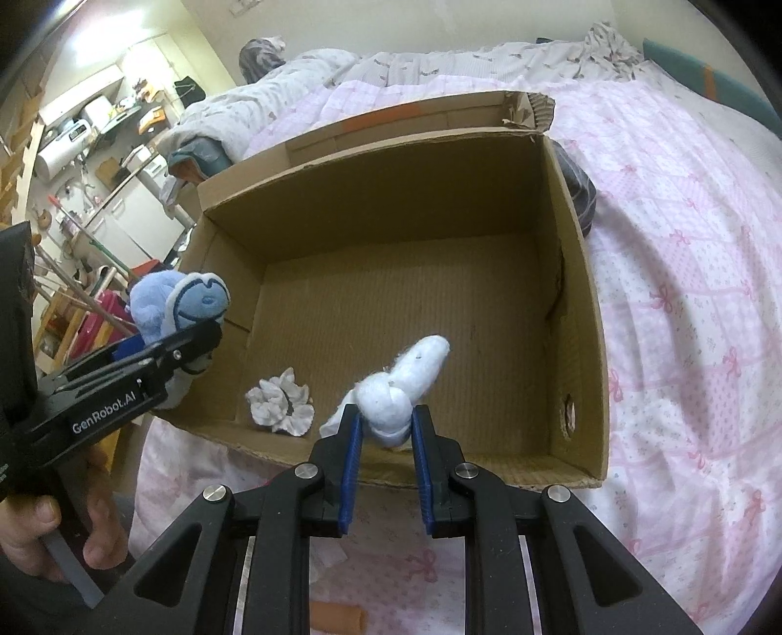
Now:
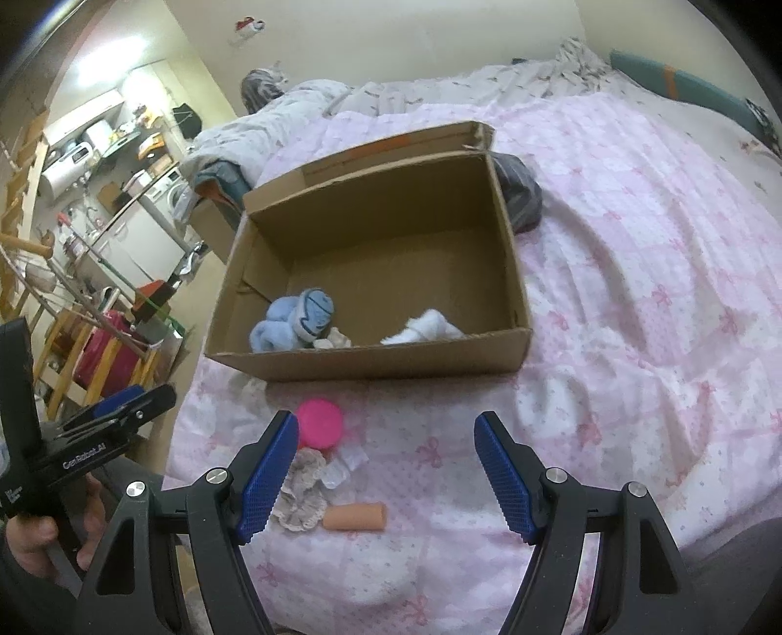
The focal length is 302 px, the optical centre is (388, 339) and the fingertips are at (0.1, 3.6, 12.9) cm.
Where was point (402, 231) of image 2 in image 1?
[407, 233]
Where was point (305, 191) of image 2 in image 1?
[281, 175]
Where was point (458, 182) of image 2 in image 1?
[491, 170]
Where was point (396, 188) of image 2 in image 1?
[401, 174]
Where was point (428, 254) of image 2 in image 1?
[441, 269]
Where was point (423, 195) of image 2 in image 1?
[440, 186]
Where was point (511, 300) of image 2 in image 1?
[562, 362]
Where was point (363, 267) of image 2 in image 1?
[353, 280]
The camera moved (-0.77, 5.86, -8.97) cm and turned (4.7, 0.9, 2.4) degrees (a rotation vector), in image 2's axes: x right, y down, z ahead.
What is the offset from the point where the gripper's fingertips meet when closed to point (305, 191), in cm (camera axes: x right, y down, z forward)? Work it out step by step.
Same point in image 1: (281, 175)
Lens distortion: too large to triangulate
Estimated depth ≈ 28.9 cm
Right of the camera ≈ -9.0 cm
Down from the camera ≈ -15.9 cm
Offset = (right, down, depth) − fingertips = (-9.0, -15.9, 28.9) − (0.1, 3.6, 12.9) = (-9.1, -19.5, 16.0) cm
Between the fingers? no
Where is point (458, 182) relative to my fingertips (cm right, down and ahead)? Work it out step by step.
Same point in image 1: (491, 170)
Lens distortion: too large to triangulate
Estimated depth ≈ 26.5 cm
Right of the camera ≈ 6.9 cm
Down from the camera ≈ -15.5 cm
Offset = (right, down, depth) − fingertips = (6.9, -15.5, 26.5) − (0.1, 3.6, 12.9) = (6.8, -19.1, 13.6) cm
Between the fingers? no
